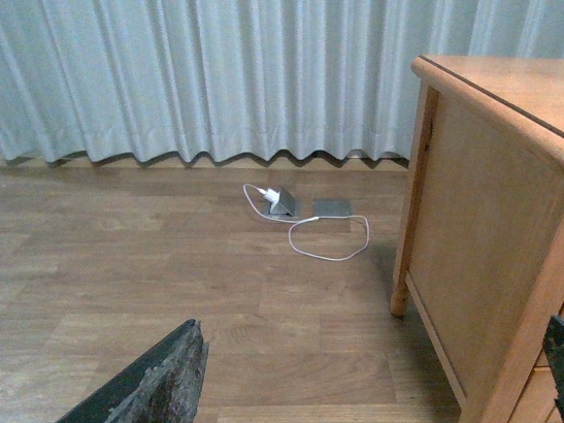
How much lateral travel brings the tool tip in line with the orange-brown nightstand at (495, 228)?
a) right: 17.4 centimeters
b) left: 17.4 centimeters
=> a
how far away is the orange-brown nightstand at (495, 228) from the camera in this shot
a) 45.3 centimeters
b) 31.5 centimeters
=> a
